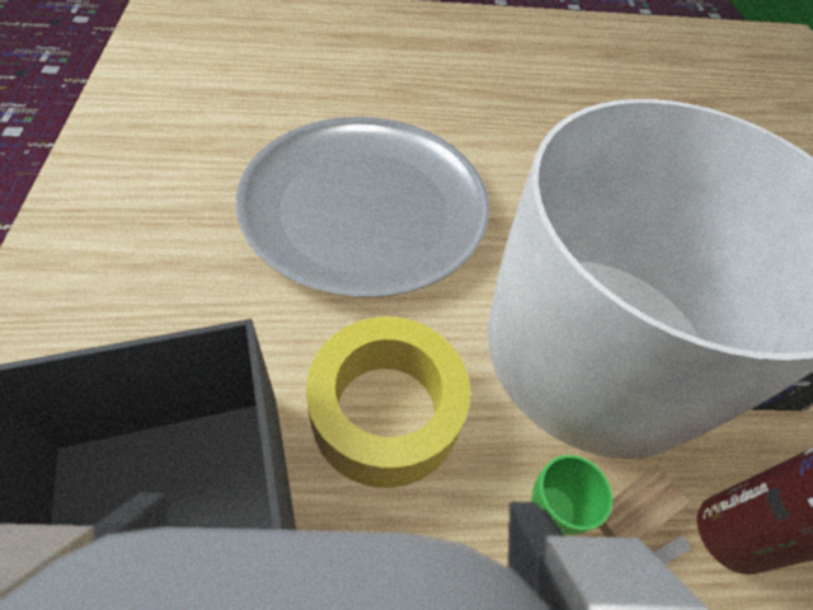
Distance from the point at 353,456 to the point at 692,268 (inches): 13.2 inches
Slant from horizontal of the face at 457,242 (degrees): 20 deg
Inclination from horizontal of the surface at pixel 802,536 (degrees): 90 deg
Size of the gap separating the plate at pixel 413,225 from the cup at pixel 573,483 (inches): 7.0 inches
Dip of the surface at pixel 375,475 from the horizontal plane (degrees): 90 deg
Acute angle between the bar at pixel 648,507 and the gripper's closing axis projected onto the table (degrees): 34 deg
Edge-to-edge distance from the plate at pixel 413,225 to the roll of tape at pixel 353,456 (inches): 1.5 inches
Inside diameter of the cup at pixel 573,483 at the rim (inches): 1.7 inches
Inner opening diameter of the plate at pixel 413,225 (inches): 9.4 inches
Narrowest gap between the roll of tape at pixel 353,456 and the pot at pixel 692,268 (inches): 1.4 inches
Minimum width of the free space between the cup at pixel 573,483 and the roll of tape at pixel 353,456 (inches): 2.3 inches
